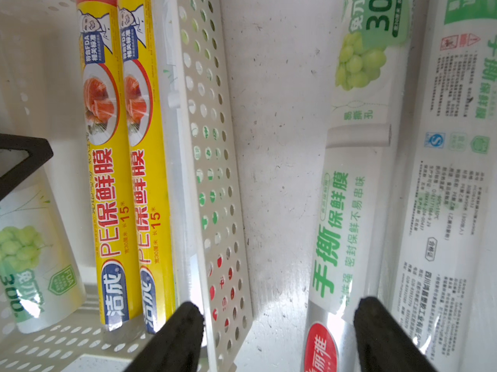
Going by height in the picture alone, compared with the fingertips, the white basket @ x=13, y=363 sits lower.
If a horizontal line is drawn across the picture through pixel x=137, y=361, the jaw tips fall above it.
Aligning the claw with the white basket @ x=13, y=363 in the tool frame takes 234 mm left and 163 mm down.
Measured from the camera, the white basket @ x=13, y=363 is 235 mm away.
